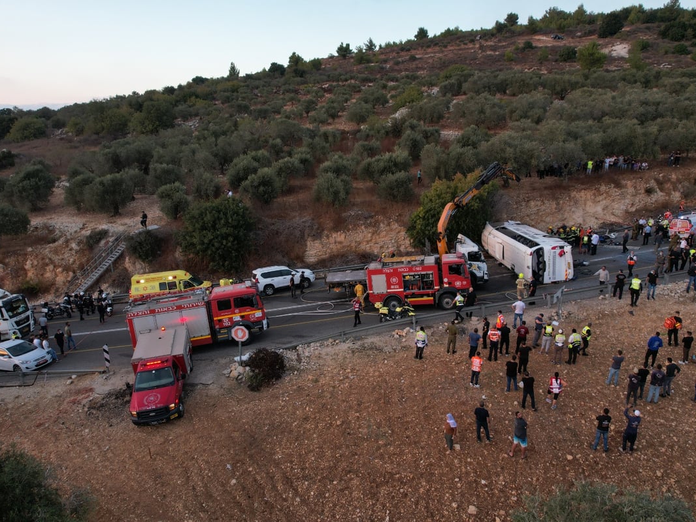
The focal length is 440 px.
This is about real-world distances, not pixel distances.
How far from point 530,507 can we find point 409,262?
14.7 metres

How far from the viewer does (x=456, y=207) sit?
2649cm

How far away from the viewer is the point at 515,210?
33323 mm

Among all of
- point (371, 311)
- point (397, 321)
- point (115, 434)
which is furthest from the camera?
point (371, 311)

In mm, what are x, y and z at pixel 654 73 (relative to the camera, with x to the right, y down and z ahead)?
(38361, -23486, 55786)

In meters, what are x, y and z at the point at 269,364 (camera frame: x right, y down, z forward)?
(-2.89, 3.82, 16.27)

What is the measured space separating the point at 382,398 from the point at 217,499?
578 cm

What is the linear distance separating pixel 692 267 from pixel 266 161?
97.3ft

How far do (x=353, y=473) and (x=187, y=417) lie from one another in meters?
6.20

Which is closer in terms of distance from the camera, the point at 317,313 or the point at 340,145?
the point at 317,313

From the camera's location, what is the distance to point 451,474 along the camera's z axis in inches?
442

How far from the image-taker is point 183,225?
1190 inches

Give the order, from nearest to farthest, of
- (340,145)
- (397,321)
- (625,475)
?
(625,475) → (397,321) → (340,145)

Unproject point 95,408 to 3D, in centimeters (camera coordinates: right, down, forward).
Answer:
(-879, 514, 1536)

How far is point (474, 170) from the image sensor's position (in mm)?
33862

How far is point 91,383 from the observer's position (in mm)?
17231

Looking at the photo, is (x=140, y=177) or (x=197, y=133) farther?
(x=197, y=133)

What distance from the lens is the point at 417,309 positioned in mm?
21654

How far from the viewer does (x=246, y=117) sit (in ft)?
189

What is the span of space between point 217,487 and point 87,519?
3.00m

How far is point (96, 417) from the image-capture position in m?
14.8

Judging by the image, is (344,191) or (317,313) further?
(344,191)

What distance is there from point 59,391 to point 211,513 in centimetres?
1003
